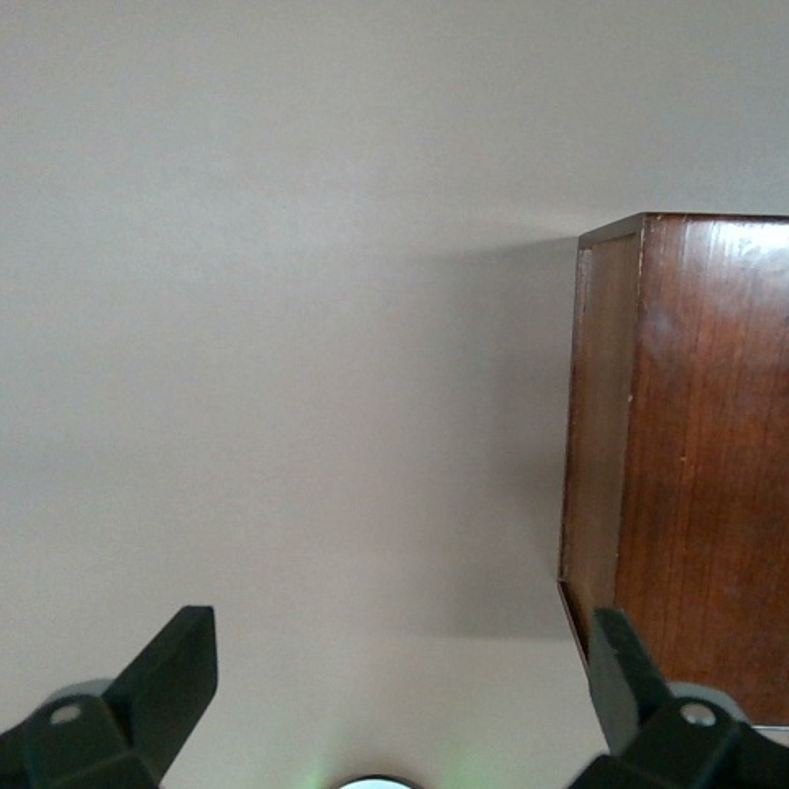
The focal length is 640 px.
the block offset left or right	21.5 cm right.
the block up/down offset (gripper frame)	0.1 cm up.
the block depth value	40.4 cm.
